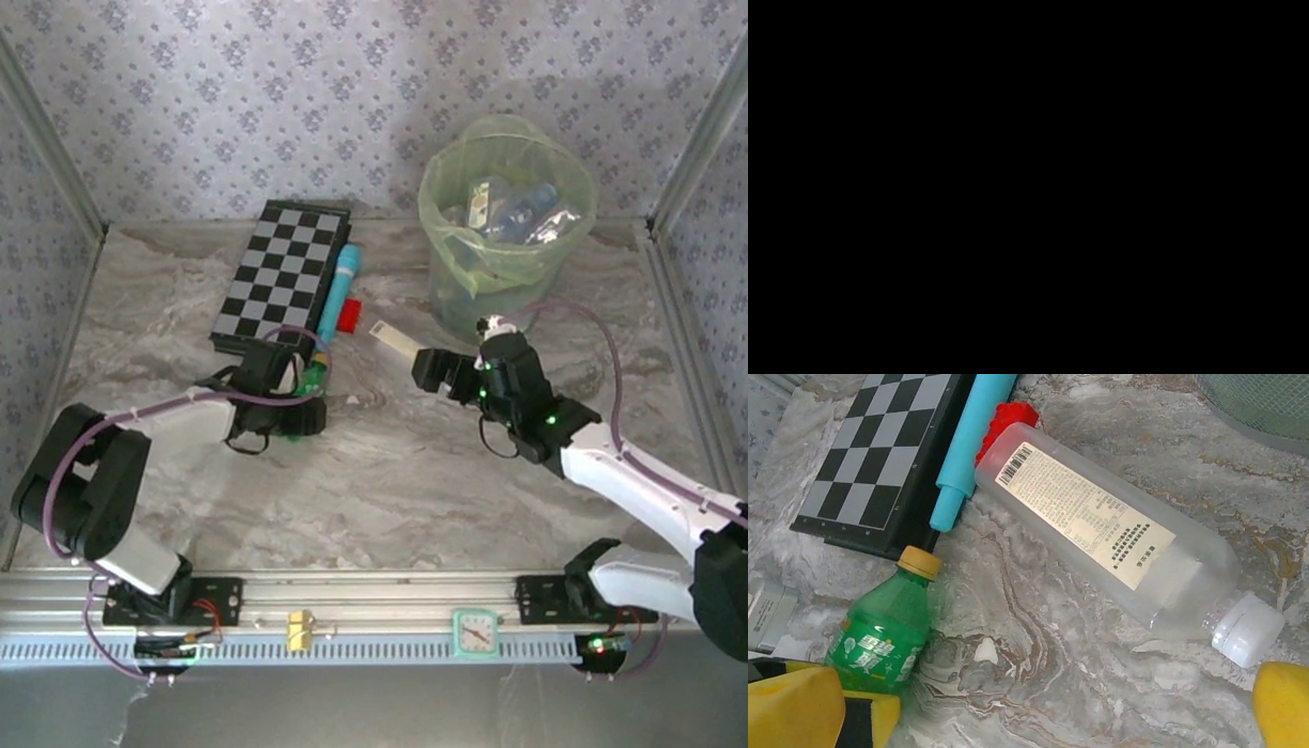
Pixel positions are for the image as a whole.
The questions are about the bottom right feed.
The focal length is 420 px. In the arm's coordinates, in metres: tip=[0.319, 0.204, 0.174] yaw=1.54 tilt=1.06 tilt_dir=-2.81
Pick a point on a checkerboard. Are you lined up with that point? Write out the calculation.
Checkerboard: at (883, 412)
Spot straight below the gripper: (1212, 724)
Error right in the picture ≈ -0.250 m
Error up in the picture ≈ 0.300 m
Picture right, in the arm's axes = (cos(yaw), sin(yaw)) = (cos(1.54), sin(1.54)) = (0.031, 1.000)
Picture up, in the arm's axes = (-sin(yaw), cos(yaw)) = (-1.000, 0.031)
Move = error right · picture right + error up · picture up = -0.250 · (0.031, 1.000) + 0.300 · (-1.000, 0.031) = (-0.308, -0.241) m
Goal = tip + move = (0.319, 0.204) + (-0.308, -0.241) = (0.011, -0.037) m
Length of the move = √((-0.308)² + (-0.241)²) = 0.391 m
Lined up (within 0.02 m)? 0.391 ≥ 0.02, so no
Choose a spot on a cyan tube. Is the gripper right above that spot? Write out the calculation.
Cyan tube: at (991, 400)
Spot straight below the gripper: (1212, 724)
Error right in the picture ≈ -0.124 m
Error up in the picture ≈ 0.260 m
Picture right, in the arm's axes = (cos(yaw), sin(yaw)) = (cos(1.54), sin(1.54)) = (0.031, 1.000)
Picture up, in the arm's axes = (-sin(yaw), cos(yaw)) = (-1.000, 0.031)
Move = error right · picture right + error up · picture up = -0.124 · (0.031, 1.000) + 0.260 · (-1.000, 0.031) = (-0.264, -0.116) m
Goal = tip + move = (0.319, 0.204) + (-0.264, -0.116) = (0.055, 0.088) m
Length of the move = √((-0.264)² + (-0.116)²) = 0.288 m
Lined up (within 0.02 m)? 0.288 ≥ 0.02, so no
